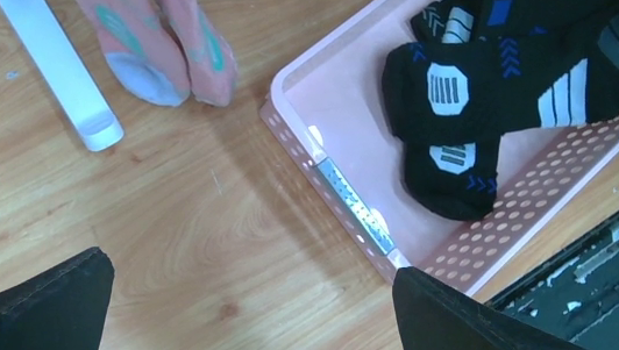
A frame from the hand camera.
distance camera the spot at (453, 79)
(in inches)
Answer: 17.7
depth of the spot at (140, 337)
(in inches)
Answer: 14.5
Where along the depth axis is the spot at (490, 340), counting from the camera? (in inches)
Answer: 3.6
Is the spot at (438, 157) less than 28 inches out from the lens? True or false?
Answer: True
